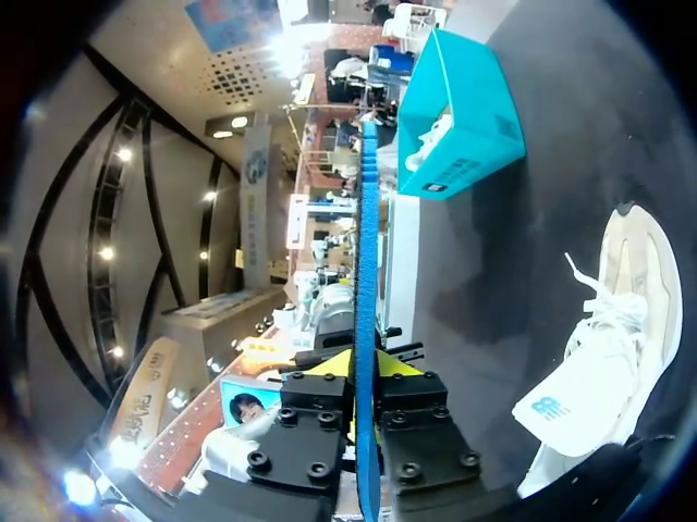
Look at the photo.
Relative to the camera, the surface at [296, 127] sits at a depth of 5.30 m.
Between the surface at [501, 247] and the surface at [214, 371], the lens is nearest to the surface at [501, 247].
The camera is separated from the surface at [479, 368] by 0.39 m.
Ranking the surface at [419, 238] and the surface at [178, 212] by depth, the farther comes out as the surface at [178, 212].
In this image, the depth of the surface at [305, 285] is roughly 1.62 m.
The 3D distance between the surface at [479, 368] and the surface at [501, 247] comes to 0.24 m.
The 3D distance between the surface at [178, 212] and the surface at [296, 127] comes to 4.01 m.
